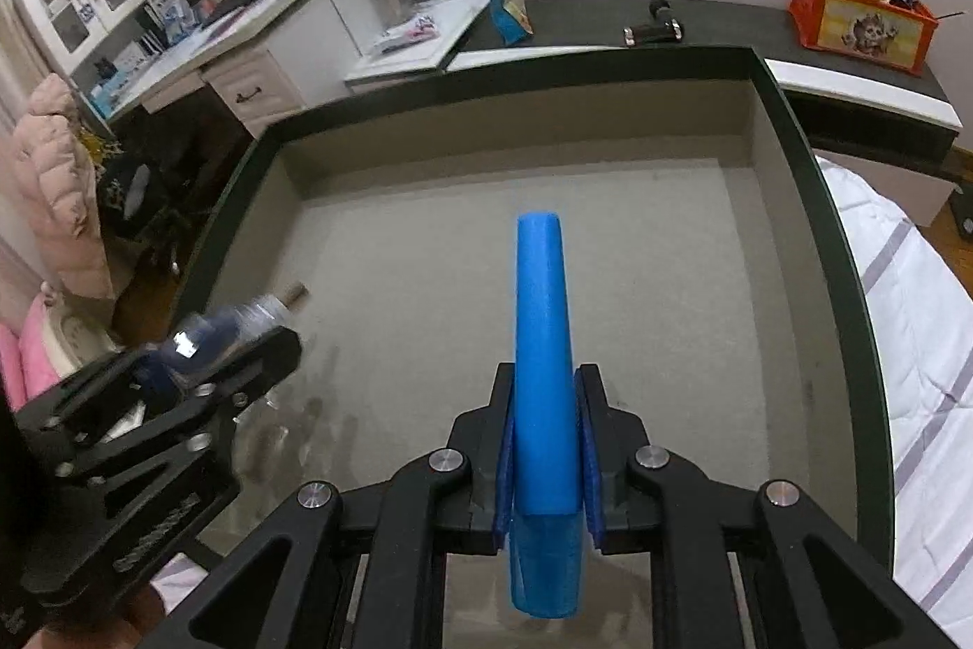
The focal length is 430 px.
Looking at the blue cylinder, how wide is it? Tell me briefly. Something like 1.4cm.
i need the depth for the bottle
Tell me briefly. Roughly 13.7cm.
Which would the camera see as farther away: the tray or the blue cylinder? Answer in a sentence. The tray is the more distant one.
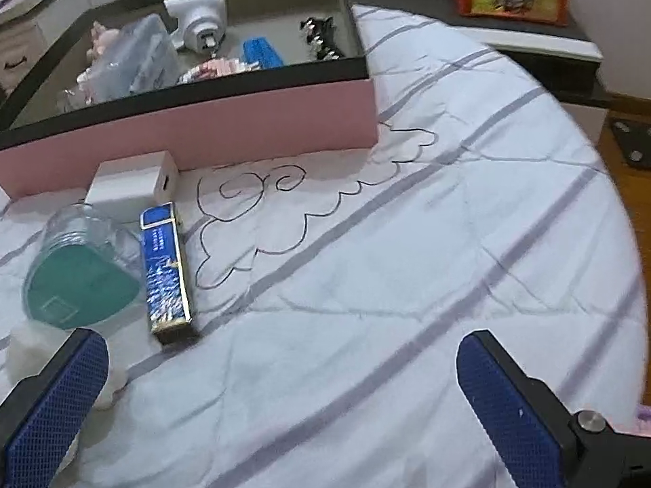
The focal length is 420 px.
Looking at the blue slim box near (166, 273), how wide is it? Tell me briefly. Something like 2.0cm.
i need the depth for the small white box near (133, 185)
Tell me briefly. Roughly 23.1cm.
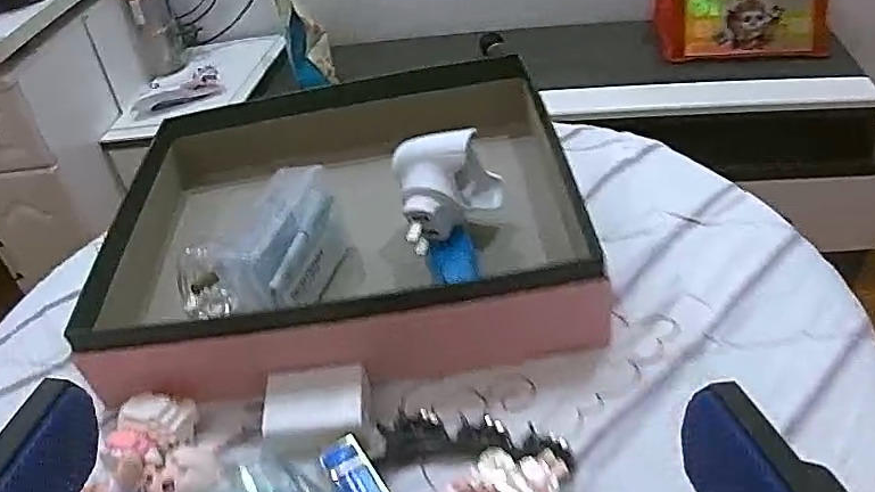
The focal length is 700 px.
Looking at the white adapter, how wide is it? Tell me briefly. Something like 5.4cm.
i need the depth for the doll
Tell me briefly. Roughly 28.0cm.
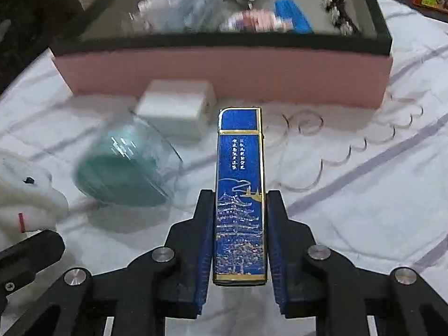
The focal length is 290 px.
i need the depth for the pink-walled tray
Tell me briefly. Roughly 20.4cm.
